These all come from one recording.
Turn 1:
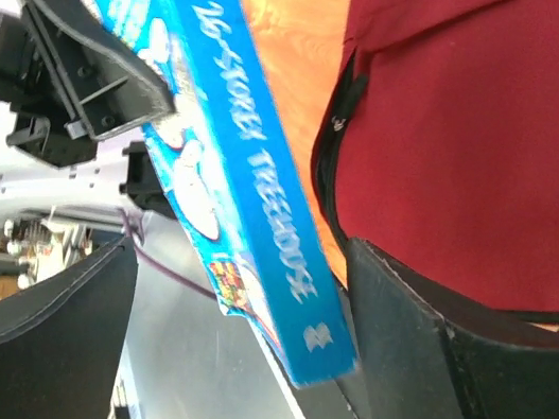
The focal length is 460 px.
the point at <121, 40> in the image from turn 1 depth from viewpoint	0.207 meters.
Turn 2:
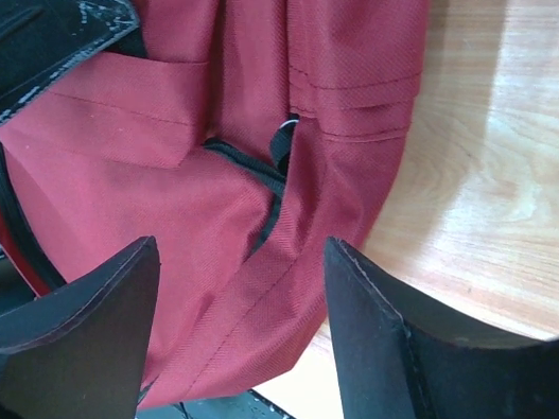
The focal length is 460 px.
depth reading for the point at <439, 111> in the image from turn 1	0.284 meters.
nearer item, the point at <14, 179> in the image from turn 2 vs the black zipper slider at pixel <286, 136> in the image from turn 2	The black zipper slider at pixel <286, 136> in the image from turn 2.
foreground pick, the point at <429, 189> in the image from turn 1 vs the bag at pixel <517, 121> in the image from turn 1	The bag at pixel <517, 121> in the image from turn 1.
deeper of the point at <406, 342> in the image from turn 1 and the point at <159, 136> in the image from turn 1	The point at <159, 136> in the image from turn 1.
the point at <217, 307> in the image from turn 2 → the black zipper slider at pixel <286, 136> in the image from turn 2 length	0.081 meters.
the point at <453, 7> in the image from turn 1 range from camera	0.273 meters.
